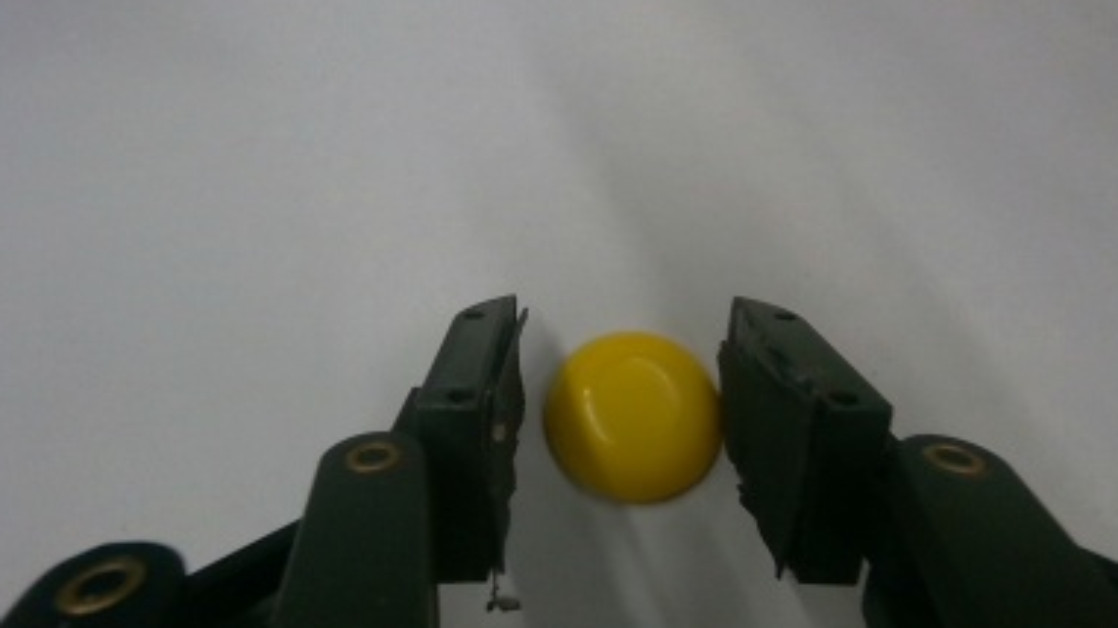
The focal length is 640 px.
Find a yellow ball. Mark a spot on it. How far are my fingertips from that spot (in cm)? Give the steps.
Where the fingertips would meet: at (609, 368), depth: about 11.2 cm
Yellow ball: at (632, 412), depth: about 8.9 cm
Forward = object depth - fingertip depth = 8.9 - 11.2 = -2.3 cm
Right of the fingertips: about 0.1 cm
Down from the fingertips: about 0.5 cm
Distance = sqrt(forward^2 + right^2 + down^2) = sqrt((-2.3)^2 + 0.1^2 + 0.5^2) = 2.4 cm
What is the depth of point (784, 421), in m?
0.07
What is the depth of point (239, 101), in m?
0.14
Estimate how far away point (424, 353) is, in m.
0.11
